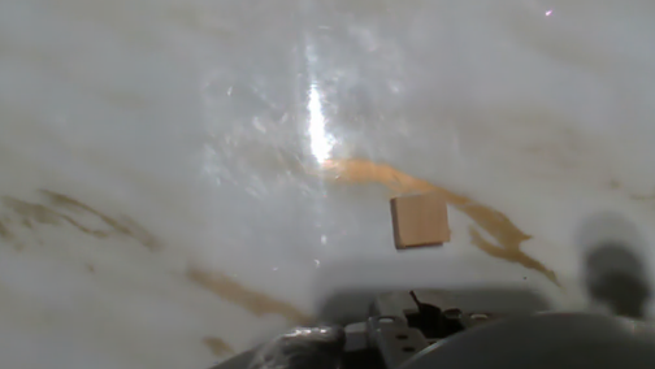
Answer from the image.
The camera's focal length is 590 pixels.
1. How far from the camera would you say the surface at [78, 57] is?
0.259 m
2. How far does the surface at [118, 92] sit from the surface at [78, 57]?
0.024 m
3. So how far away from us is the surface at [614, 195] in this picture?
0.255 m
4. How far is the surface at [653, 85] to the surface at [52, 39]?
0.263 m
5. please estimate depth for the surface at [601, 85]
0.257 m
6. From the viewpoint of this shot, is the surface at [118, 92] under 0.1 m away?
no
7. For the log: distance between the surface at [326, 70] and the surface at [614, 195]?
0.133 m
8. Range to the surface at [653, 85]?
0.257 m
